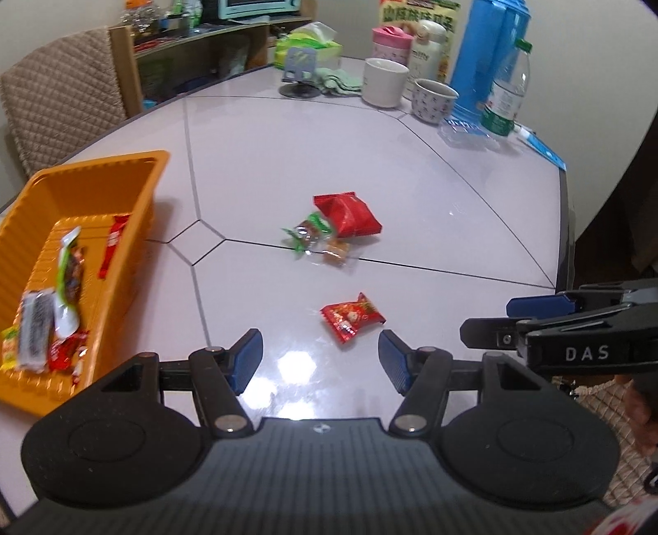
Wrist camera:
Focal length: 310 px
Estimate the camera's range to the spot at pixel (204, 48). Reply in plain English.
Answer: The estimated depth of the spot at pixel (204, 48) from the camera is 114.3 centimetres.
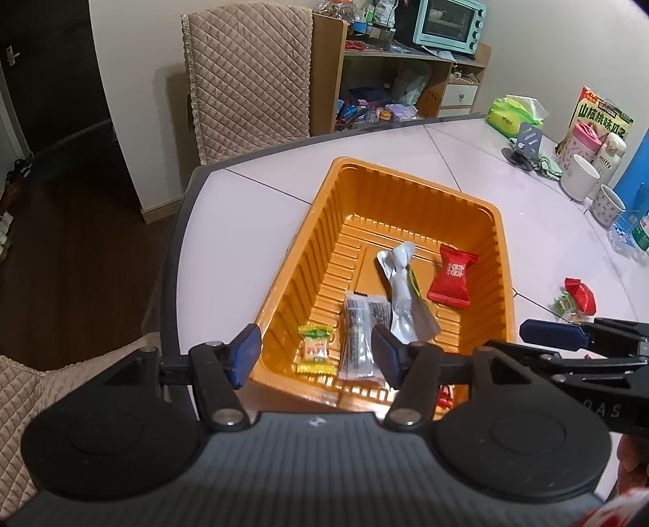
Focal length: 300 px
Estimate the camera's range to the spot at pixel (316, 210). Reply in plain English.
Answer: The estimated depth of the spot at pixel (316, 210) from the camera is 28.8 centimetres.
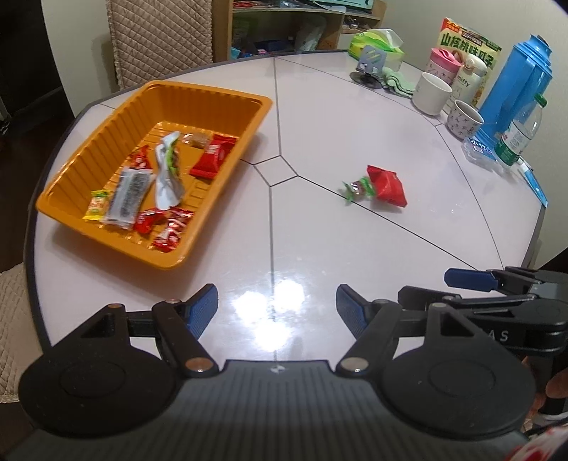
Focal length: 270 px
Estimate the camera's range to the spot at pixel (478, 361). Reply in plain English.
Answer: The estimated depth of the spot at pixel (478, 361) from the camera is 4.8 centimetres.
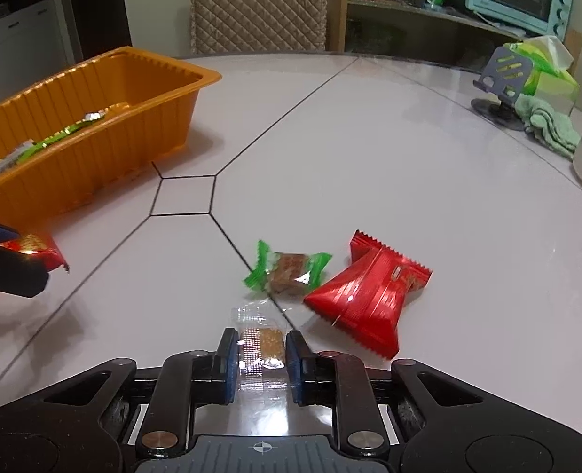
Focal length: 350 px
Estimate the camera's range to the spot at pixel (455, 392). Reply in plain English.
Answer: The estimated depth of the spot at pixel (455, 392) from the camera is 7.3 centimetres.
